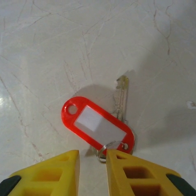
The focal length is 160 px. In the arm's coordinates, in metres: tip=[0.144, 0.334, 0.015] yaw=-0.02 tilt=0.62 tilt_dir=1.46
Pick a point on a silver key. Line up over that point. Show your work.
Silver key: at (122, 100)
Spot straight below the gripper: (92, 157)
Gap right in the picture ≈ 0.019 m
Gap up in the picture ≈ 0.035 m
Picture right, in the arm's axes = (cos(yaw), sin(yaw)) = (cos(-0.02), sin(-0.02)) = (1.000, -0.020)
Picture up, in the arm's axes = (-sin(yaw), cos(yaw)) = (0.020, 1.000)
Move = gap right × picture right + gap up × picture up = 0.019 × (1.000, -0.020) + 0.035 × (0.020, 1.000) = (0.020, 0.035) m
Target = tip + move = (0.144, 0.334) + (0.020, 0.035) = (0.164, 0.369) m
Length of the move = √(0.020² + 0.035²) = 0.040 m
Already lined up (within 0.02 m)? 0.040 ≥ 0.02, so no
